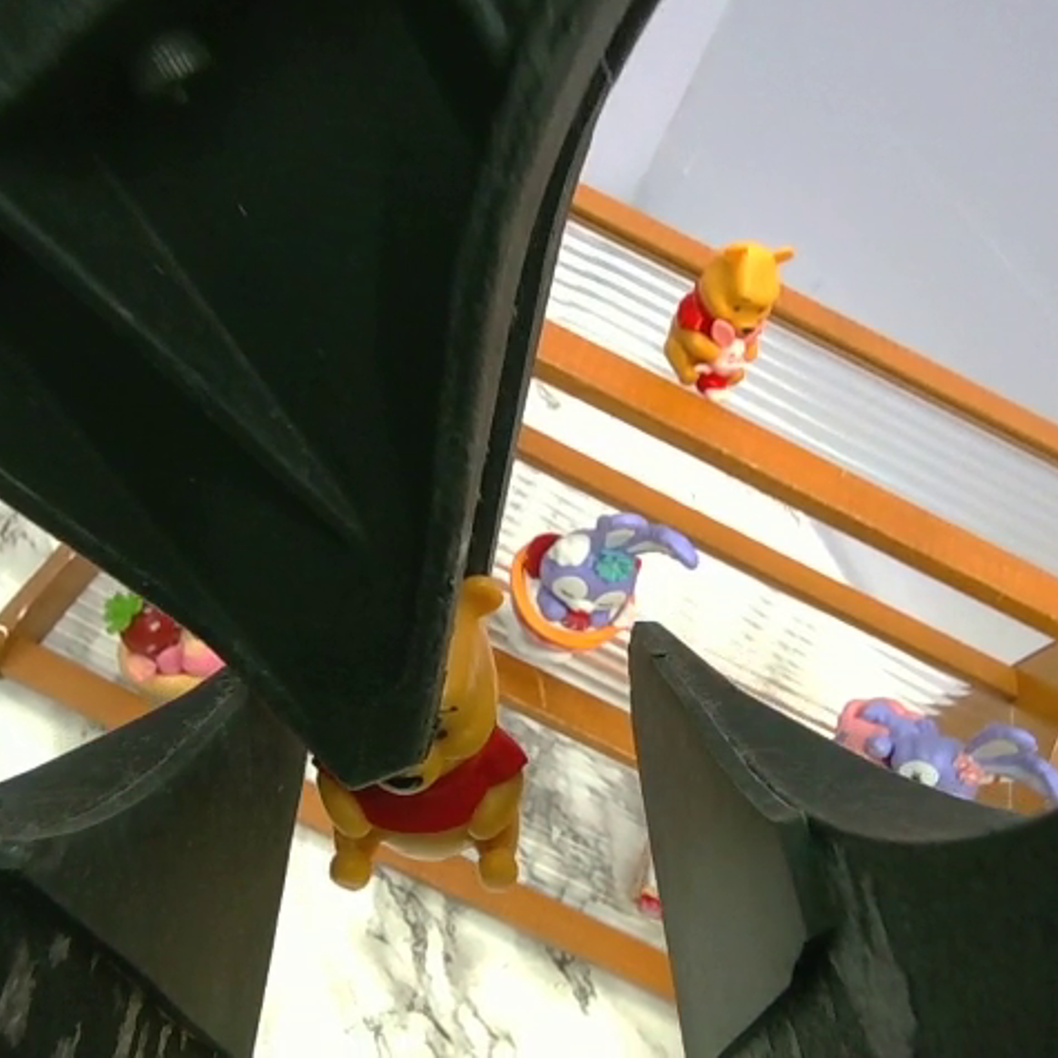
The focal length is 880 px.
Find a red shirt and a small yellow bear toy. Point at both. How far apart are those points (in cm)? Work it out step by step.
Red shirt: pixel (446, 802), depth: about 12.3 cm
Small yellow bear toy: pixel (718, 321), depth: about 27.6 cm
Gap across the image: about 12.9 cm
Depth gap = 27.6 - 12.3 = 15.3 cm
Distance = sqrt(gap across the image^2 + depth gap^2) = sqrt(12.9^2 + 15.3^2) = 20.0 cm
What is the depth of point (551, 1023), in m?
0.442
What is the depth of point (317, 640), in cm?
9.8
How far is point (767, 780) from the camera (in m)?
0.081
